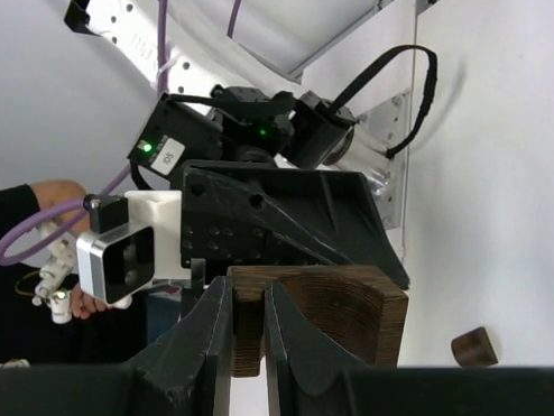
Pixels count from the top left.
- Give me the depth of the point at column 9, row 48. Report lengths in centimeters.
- Approximately 103.4 cm
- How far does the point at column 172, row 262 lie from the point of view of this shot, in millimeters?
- Approximately 277 mm
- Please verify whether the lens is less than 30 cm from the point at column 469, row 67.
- No
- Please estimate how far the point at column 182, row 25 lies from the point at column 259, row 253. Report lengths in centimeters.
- Approximately 30.6 cm
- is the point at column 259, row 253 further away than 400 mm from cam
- No
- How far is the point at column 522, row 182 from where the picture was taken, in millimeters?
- Approximately 434 mm
